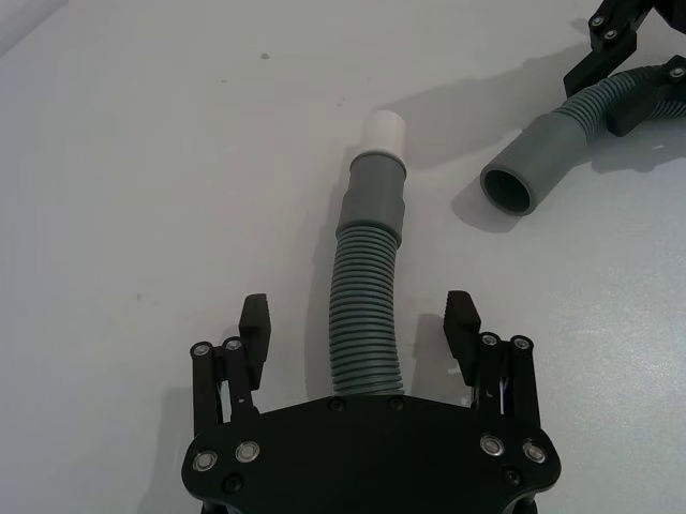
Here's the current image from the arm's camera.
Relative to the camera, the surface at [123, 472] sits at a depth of 4.4 inches.
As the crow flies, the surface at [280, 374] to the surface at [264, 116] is 4.5 inches.
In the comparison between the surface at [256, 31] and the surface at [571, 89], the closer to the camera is the surface at [571, 89].
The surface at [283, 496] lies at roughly 3.1 inches from the camera.
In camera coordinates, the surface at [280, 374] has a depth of 5.0 inches.
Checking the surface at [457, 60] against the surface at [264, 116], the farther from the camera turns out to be the surface at [457, 60].
